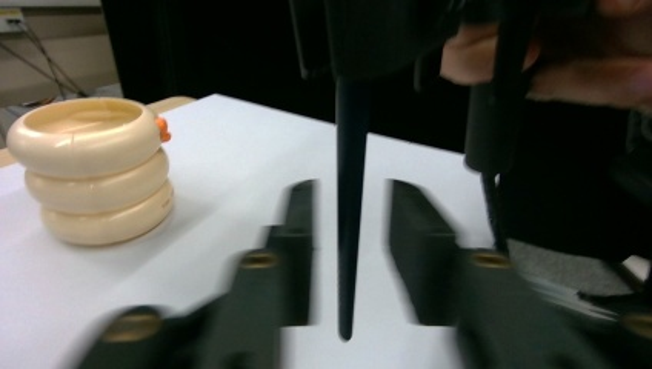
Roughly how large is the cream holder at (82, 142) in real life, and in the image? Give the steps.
Physical span: about 13.0 cm
Opposite edges: (84, 98), (96, 244)
Span in the image = sqrt((96 - 84)^2 + (244 - 98)^2) = 146 px
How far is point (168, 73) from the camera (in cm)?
131.8
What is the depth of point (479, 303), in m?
0.062
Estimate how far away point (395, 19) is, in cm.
6.2
